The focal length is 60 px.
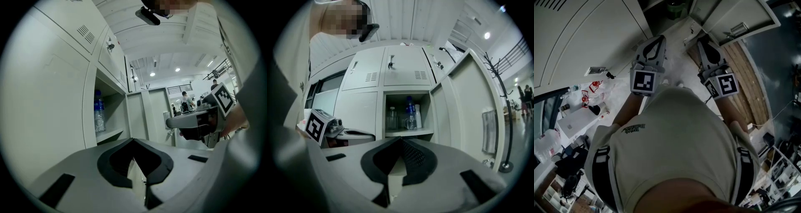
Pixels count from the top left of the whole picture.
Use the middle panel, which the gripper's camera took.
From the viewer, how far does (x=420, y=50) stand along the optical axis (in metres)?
0.405

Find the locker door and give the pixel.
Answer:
[462,108]

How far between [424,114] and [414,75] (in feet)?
0.932

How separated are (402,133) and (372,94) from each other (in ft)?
0.827

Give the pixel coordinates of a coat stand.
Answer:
(510, 124)

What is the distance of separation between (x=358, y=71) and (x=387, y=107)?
1.115ft

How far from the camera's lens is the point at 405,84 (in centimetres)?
31.7

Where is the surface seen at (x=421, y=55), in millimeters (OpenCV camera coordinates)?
(154, -385, 386)

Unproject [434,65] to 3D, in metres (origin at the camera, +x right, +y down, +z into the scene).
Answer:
(0.217, -0.264, 0.334)

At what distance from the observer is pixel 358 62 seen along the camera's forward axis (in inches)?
14.60

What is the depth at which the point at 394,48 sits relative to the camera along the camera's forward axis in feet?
1.334

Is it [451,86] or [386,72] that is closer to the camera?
[451,86]

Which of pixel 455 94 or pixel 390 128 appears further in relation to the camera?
pixel 390 128

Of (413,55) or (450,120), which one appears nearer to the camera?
(450,120)

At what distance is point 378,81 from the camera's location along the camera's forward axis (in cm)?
32.1

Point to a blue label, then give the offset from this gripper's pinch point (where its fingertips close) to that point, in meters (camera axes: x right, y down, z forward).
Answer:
(410, 107), offset (0.067, -0.042, 0.302)

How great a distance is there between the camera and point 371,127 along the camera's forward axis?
0.260 m

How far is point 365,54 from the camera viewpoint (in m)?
0.396

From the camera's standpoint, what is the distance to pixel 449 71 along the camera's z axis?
0.161 meters

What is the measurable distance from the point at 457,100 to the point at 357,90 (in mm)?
446

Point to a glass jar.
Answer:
(392, 118)
